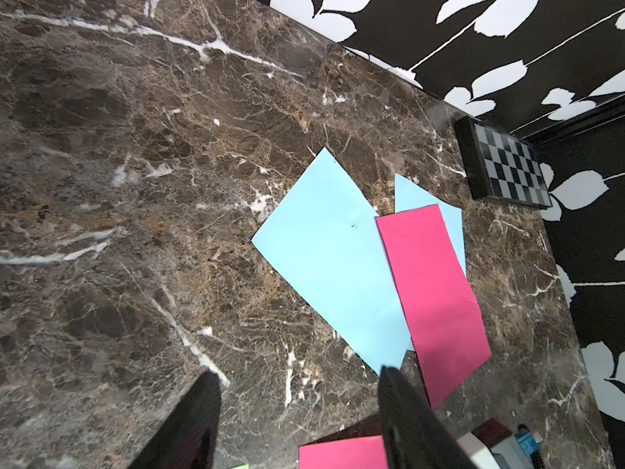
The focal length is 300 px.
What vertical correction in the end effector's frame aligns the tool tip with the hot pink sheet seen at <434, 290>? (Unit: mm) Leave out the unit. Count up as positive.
-174

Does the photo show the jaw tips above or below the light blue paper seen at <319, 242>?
below

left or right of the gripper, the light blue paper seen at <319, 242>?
right

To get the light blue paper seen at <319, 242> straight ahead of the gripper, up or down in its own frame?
down

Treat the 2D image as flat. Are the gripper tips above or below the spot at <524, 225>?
below

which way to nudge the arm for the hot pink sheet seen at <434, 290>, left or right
right

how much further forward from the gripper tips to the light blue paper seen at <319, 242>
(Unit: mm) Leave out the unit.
201

